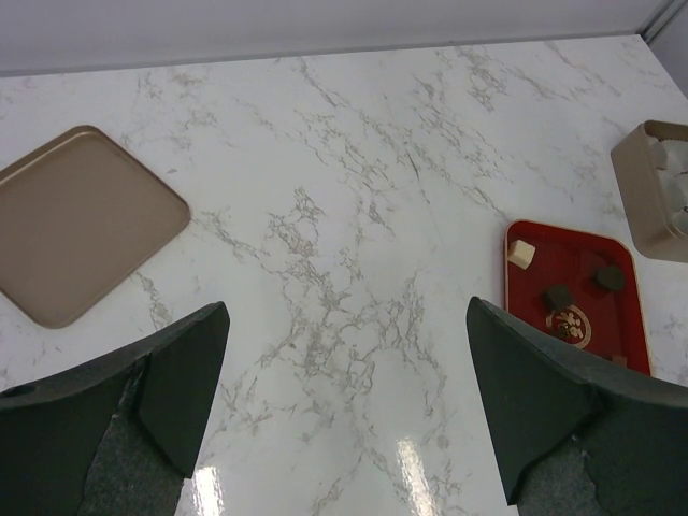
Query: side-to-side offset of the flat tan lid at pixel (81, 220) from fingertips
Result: 28.9 cm left
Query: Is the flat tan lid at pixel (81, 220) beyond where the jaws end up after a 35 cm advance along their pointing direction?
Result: no
